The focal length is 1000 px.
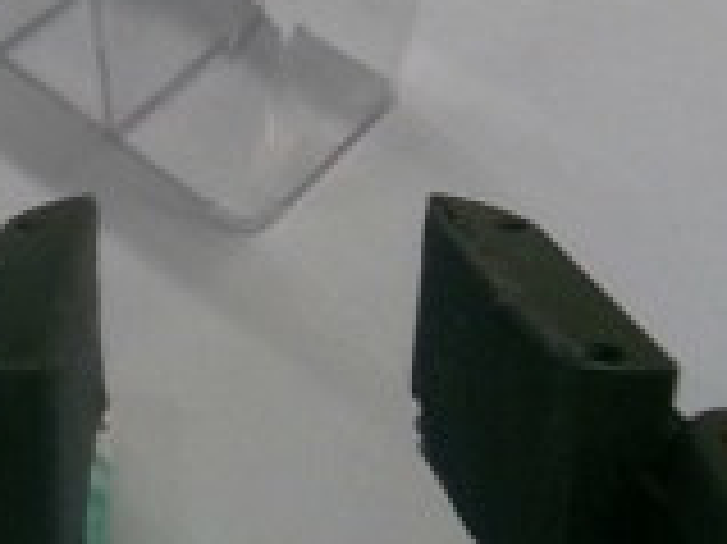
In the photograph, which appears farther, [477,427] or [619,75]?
[619,75]

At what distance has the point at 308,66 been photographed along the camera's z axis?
18.9 centimetres

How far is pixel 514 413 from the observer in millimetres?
84

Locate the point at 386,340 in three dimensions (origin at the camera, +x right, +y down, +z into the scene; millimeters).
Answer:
(4, 14, 210)

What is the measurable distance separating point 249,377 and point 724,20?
0.526 feet

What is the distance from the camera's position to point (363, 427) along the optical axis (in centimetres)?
19.9

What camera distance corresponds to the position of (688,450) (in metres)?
0.075

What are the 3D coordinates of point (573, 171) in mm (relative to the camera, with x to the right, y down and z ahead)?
(47, -23, 240)

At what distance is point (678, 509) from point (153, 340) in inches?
5.60

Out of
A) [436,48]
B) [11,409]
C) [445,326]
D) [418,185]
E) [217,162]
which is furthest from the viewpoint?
[436,48]

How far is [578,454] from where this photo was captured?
78mm

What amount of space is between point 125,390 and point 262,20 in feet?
0.259

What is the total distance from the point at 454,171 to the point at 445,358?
14.2 centimetres

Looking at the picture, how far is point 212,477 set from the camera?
0.189m

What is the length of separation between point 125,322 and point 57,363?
0.132 m

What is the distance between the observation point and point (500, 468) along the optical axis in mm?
87

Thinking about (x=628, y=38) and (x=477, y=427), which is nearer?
(x=477, y=427)

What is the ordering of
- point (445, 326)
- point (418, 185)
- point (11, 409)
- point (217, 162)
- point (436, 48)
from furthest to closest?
point (436, 48), point (418, 185), point (217, 162), point (445, 326), point (11, 409)

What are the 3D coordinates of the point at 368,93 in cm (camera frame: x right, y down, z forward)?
(0.0, -4.2, 23.4)

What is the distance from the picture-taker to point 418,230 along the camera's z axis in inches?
8.87

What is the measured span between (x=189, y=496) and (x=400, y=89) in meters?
0.113

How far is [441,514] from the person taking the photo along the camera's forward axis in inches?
7.57
